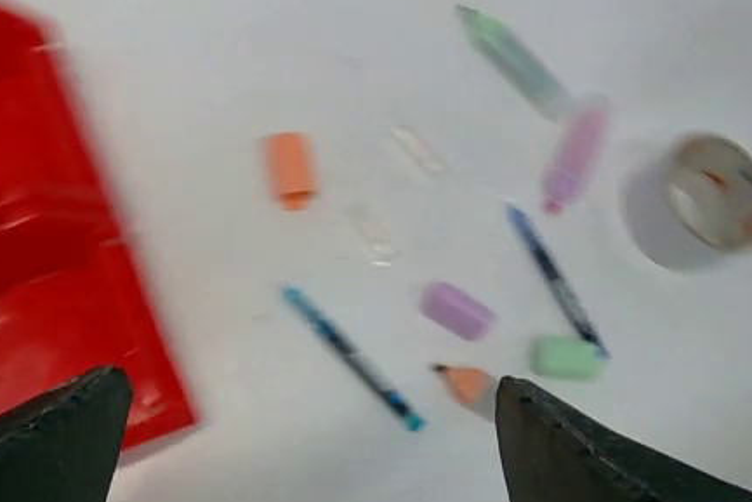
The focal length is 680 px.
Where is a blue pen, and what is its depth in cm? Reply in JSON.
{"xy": [294, 296], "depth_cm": 40.8}
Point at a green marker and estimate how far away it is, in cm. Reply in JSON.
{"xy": [492, 37], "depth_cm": 47.9}
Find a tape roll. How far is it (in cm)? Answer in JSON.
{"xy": [700, 205], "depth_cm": 49.9}
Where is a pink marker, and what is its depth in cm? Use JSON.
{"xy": [568, 174], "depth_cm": 47.0}
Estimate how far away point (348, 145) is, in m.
0.441
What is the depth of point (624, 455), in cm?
9.6
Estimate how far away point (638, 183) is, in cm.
49.2
